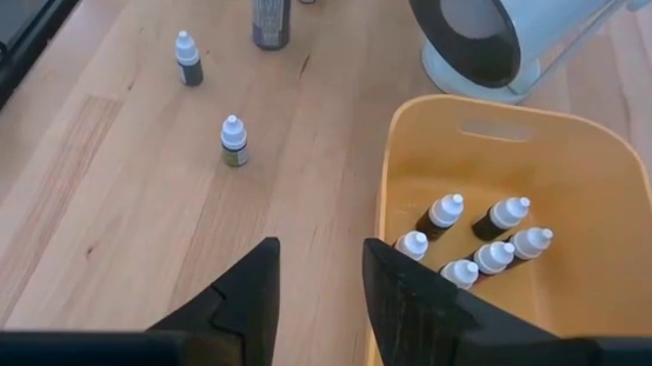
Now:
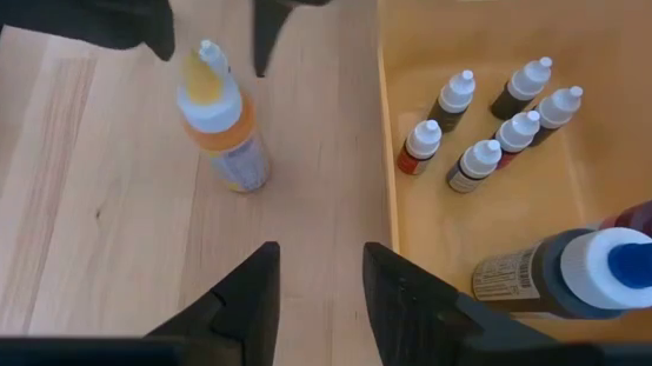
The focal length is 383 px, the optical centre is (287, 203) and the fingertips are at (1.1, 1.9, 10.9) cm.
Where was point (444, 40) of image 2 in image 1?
[442, 160]
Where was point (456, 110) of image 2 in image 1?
[442, 225]
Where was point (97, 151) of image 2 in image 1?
[103, 188]
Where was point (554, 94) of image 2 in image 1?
[529, 231]
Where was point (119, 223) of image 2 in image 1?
[109, 264]
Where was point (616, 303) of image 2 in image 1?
out of view
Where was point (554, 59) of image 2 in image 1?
[532, 201]
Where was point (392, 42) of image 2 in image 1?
[398, 152]
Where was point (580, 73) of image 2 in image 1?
[553, 216]
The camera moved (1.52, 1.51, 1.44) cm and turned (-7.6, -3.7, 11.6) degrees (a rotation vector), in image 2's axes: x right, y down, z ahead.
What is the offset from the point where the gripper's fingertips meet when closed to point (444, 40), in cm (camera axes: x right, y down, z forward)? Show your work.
In image 1: (442, 160)
Lens distortion: small
Without the rotation = (442, 160) rotated by (7.6, 3.7, -11.6) degrees = (459, 71)
Shift in y = 71 - 40 = 31 px
Pixels from centre = 71 - 203 = -132 px
Depth = (focal length × move down - pixels from centre × move ahead) / shift = (383 × 1.51 - (-132) × 1.44) / 31 = (578.33 - (-190.08)) / 31 = 768.41 / 31 = 24.8 cm
Right of the camera ≈ 10.3 cm
Down from the camera ≈ -10.7 cm
From the fingertips = (right, down, depth) - fingertips = (10.3, -10.7, 24.8) - (1.1, 1.9, 10.9) = (9.2, -12.6, 13.9) cm
Between the fingers? no
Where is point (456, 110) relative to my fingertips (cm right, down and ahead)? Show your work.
In image 1: (442, 225)
Lens distortion: small
Without the rotation = (442, 225) rotated by (7.6, 3.7, -11.6) degrees = (469, 139)
Shift in y = 139 - 110 = 29 px
Pixels from centre = 139 - 203 = -64 px
Depth = (focal length × move down - pixels from centre × move ahead) / shift = (383 × 1.51 - (-64) × 1.44) / 29 = (578.33 - (-92.16)) / 29 = 670.49 / 29 = 23.1 cm
Right of the camera = (x - centre x) × depth / focal length = (456 - 287) × 23.1 / 383 = 10.2 cm
Down from the camera = (y - centre y) × depth / focal length = (110 - 203) × 23.1 / 383 = -5.6 cm
From the fingertips = (right, down, depth) - fingertips = (10.2, -5.6, 23.1) - (1.1, 1.9, 10.9) = (9.1, -7.5, 12.2) cm
Between the fingers? no
